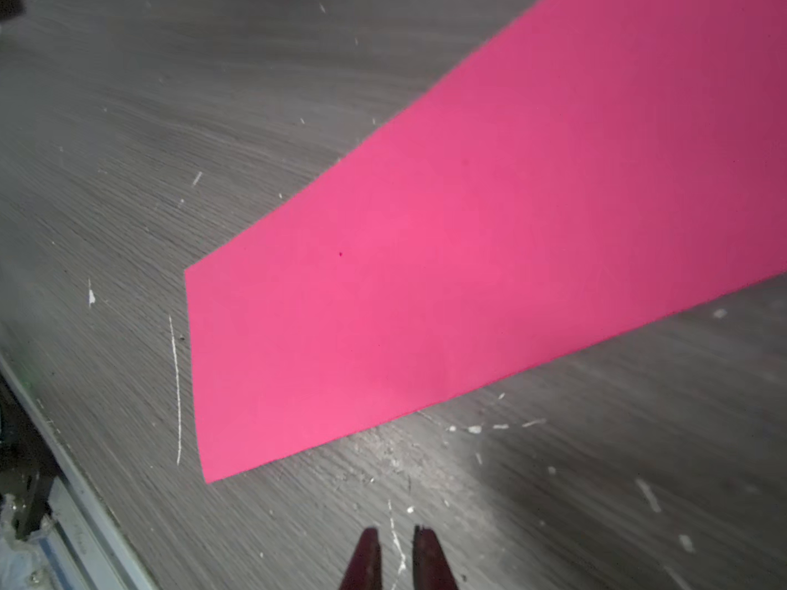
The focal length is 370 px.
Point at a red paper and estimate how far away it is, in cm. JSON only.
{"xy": [649, 152], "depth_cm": 10.9}
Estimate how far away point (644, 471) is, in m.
0.107
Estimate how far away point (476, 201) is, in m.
0.133
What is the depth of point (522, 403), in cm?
12.4
